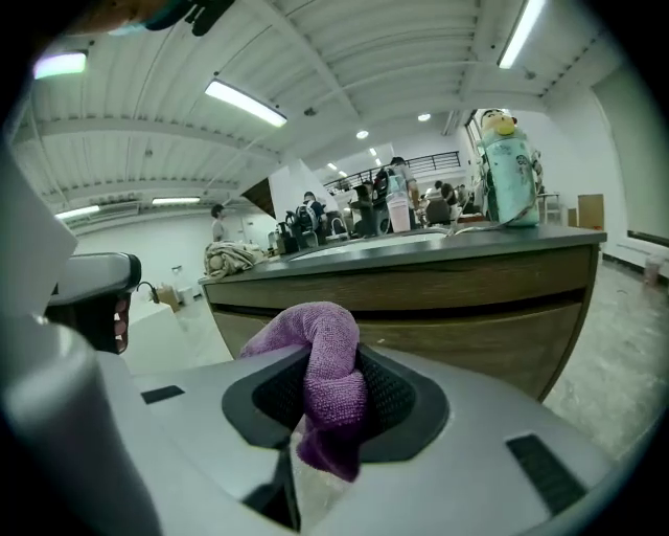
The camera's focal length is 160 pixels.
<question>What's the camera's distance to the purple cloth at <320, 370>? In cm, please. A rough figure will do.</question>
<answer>8 centimetres</answer>
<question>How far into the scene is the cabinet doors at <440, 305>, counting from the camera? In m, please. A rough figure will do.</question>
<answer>0.15 metres</answer>
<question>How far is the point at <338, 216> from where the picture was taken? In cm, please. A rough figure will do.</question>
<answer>311 centimetres</answer>
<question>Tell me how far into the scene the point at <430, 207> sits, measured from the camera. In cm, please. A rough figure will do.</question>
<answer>253 centimetres</answer>
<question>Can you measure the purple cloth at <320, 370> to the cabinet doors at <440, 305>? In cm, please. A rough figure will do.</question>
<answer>14 centimetres</answer>
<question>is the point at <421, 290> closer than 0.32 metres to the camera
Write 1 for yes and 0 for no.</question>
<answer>1</answer>
